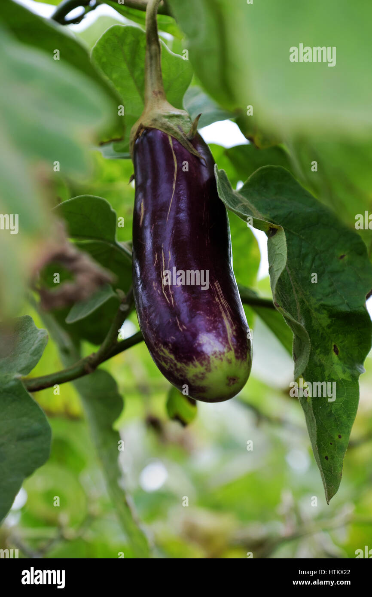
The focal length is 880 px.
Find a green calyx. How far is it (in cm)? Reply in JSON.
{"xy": [166, 125], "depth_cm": 49.5}
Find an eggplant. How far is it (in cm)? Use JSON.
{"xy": [180, 261], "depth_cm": 45.4}
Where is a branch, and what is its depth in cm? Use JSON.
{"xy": [93, 358], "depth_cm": 55.7}
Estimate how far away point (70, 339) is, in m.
0.671
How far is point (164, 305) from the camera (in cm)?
44.9
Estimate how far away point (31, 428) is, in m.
0.490
